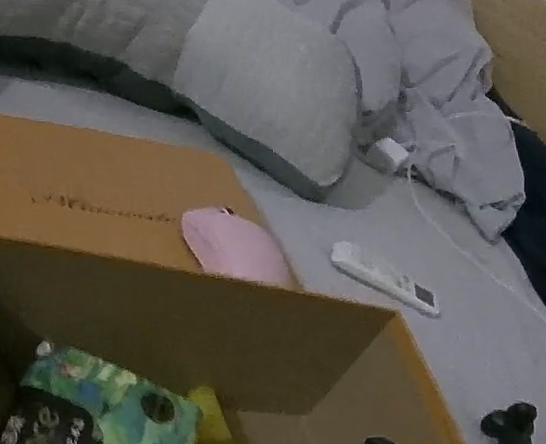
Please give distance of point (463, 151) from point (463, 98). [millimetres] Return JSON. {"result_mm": 139}
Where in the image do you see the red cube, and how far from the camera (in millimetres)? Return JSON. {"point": null, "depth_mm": null}
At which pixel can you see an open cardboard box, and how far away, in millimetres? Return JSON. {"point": [318, 359], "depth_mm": 392}
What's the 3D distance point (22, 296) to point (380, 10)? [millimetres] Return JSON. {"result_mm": 900}
